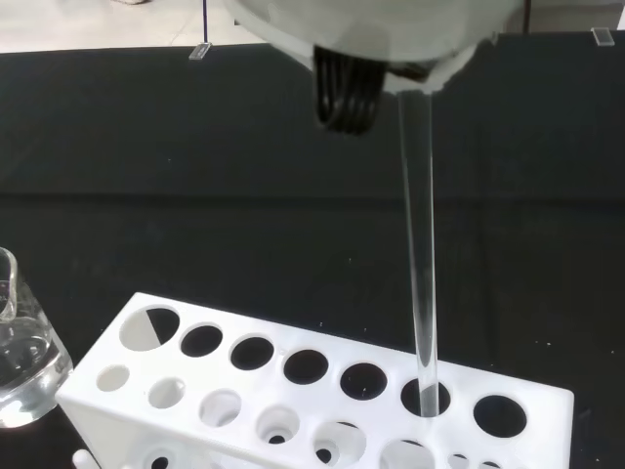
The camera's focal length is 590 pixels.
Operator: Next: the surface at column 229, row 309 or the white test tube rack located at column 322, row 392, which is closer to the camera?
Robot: The white test tube rack located at column 322, row 392.
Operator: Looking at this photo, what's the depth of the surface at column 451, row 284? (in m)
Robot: 0.44 metres.
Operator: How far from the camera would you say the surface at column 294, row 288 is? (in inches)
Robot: 18 inches.
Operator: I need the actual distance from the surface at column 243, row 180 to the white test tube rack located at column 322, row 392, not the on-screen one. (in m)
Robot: 0.32 metres.
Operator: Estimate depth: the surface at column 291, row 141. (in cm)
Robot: 61 centimetres.
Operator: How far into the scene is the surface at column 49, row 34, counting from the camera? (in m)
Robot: 2.93 metres.
